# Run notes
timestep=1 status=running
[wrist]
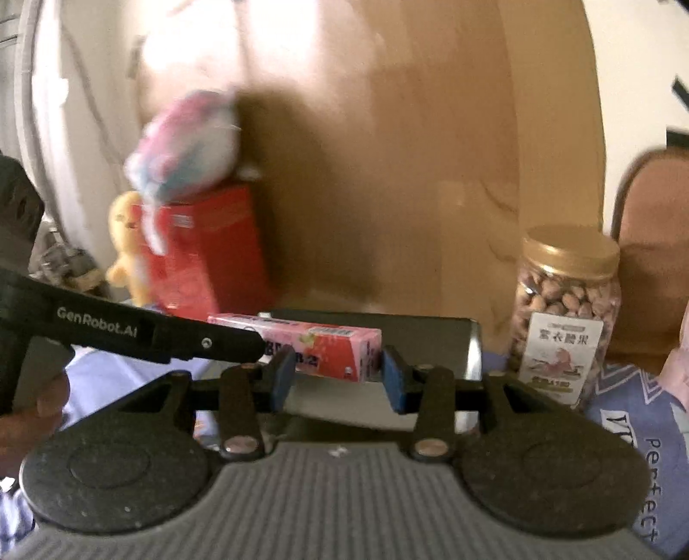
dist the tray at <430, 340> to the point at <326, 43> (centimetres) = 31.5
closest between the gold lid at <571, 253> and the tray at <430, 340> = gold lid
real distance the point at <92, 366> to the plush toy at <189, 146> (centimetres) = 35.6
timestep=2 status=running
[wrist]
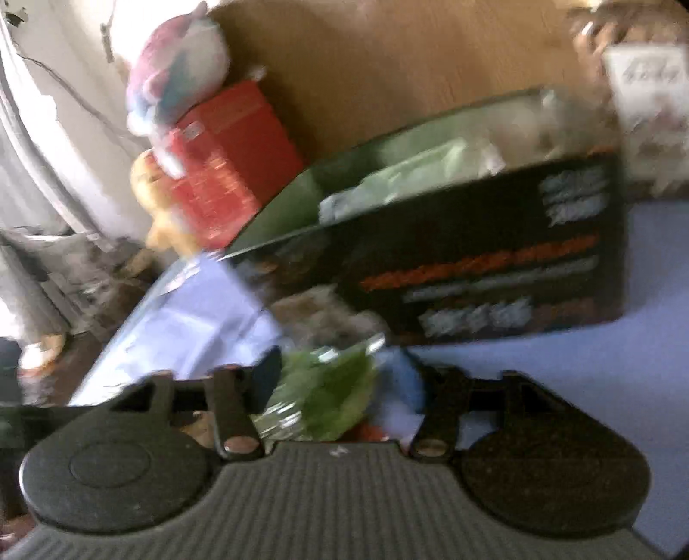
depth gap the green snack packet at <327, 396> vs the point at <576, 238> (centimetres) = 6.0
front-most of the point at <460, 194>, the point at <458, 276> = point at <460, 194>
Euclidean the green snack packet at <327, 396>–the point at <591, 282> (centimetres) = 13.1
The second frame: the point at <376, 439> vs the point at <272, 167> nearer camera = point at <376, 439>
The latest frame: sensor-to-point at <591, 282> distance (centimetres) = 9.8
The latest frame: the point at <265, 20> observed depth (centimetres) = 27.5
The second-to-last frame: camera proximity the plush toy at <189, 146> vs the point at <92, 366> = plush toy at <189, 146>
